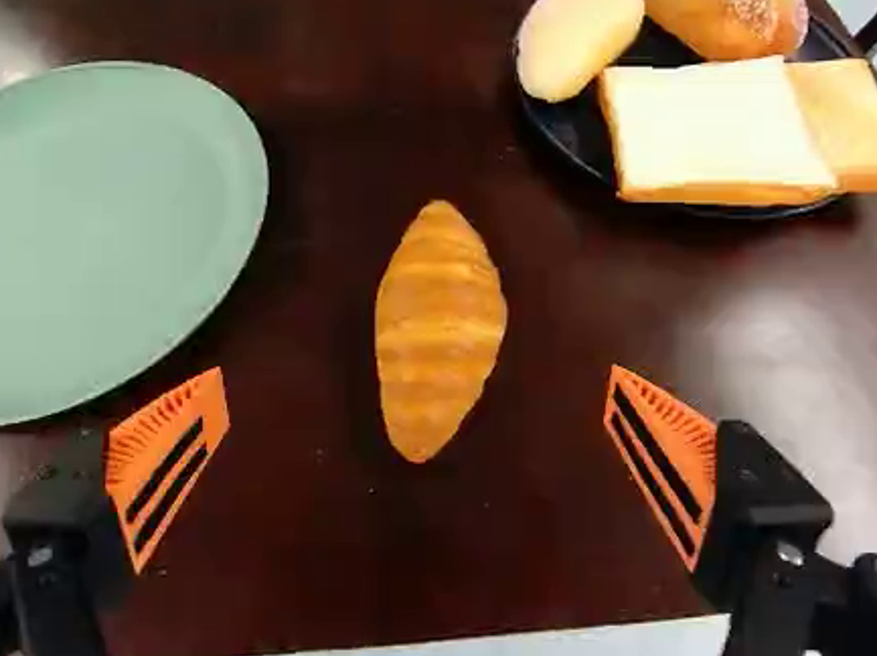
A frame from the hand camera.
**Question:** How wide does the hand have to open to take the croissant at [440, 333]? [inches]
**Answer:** around 2.5in

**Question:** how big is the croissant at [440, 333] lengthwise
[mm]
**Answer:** around 133mm

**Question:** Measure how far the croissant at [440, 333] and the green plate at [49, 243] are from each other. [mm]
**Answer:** around 249mm

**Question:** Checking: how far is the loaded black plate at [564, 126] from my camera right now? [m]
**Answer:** around 0.331m

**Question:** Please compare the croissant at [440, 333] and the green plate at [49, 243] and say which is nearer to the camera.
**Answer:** the croissant

